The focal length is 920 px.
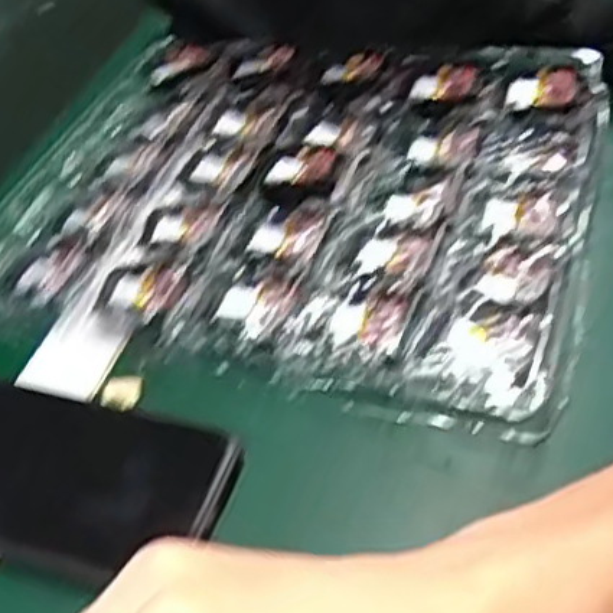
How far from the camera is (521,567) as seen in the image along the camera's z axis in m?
0.245

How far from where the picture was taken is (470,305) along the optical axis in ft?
1.367

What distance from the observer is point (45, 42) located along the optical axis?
112.0 cm

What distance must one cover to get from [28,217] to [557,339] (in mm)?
275

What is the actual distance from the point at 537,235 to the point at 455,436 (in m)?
0.115

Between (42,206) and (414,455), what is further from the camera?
(42,206)

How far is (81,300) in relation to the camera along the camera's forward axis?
447 mm

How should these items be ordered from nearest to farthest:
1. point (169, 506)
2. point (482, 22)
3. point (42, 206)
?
point (169, 506), point (42, 206), point (482, 22)

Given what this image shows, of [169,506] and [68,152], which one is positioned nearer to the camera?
[169,506]

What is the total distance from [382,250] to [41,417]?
17.9 centimetres

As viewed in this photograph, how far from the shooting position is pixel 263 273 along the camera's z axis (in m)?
0.444

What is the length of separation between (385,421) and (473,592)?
0.154 metres

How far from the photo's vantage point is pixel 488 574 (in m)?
0.241

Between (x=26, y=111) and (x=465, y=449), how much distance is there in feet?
2.868

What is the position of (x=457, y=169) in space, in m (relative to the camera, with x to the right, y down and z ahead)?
(0.078, -0.070, 0.477)

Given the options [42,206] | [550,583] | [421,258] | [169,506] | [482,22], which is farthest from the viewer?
[482,22]

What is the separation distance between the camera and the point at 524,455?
0.376 m

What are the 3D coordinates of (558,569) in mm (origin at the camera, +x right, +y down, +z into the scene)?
(68, 71, 247)

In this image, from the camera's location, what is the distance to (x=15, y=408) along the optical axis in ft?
1.293

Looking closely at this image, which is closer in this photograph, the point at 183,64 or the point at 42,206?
the point at 42,206

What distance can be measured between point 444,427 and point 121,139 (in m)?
0.268

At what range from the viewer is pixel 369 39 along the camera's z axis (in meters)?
0.578

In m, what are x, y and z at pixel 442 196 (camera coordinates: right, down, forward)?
(0.069, -0.055, 0.469)
